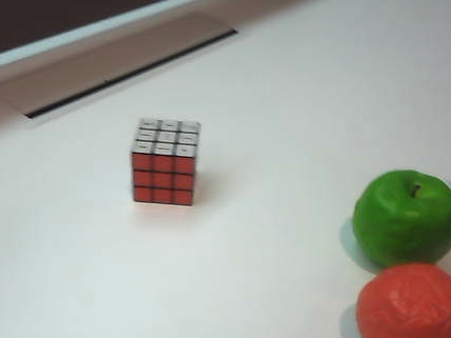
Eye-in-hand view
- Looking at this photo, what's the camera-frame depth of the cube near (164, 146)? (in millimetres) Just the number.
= 421
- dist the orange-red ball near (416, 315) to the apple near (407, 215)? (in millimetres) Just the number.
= 91
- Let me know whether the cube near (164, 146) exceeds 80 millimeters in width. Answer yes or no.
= No.
